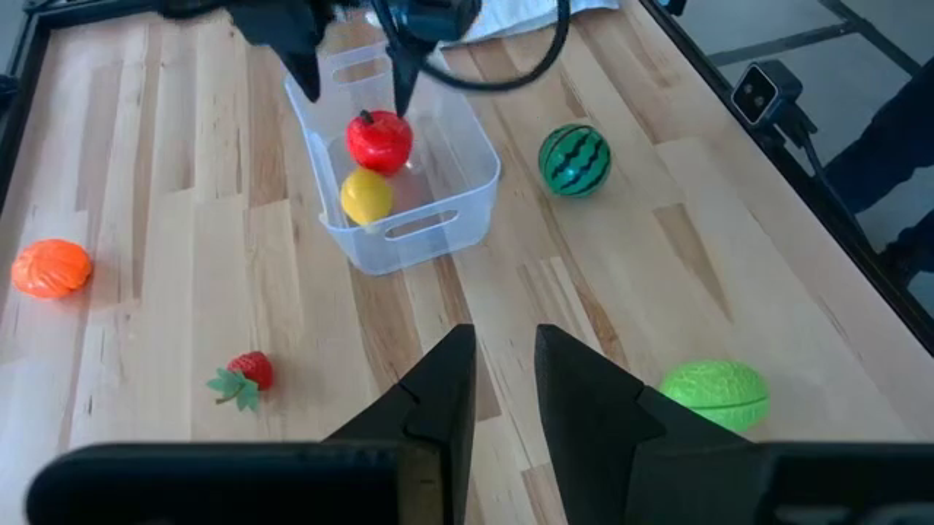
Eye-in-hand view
To keep a tool well away from the strawberry at (241,379), on which side of the striped green watermelon should it wait, left or right in the image?
Answer:
right
Wiping the photo from its left edge toward its right edge, which gets reached sooner, the striped green watermelon or the red pepper at (377,130)?
Answer:
the red pepper
Ranked by vertical place in the image, with rank 1 nearest the top edge, which of the strawberry at (241,379) or the striped green watermelon has the higher-numbered rank?
Answer:
the strawberry
Were the photo printed and hung upside down on a wall, which of the striped green watermelon or the strawberry at (241,379) would be seen nearer the floor?
Answer:
the striped green watermelon
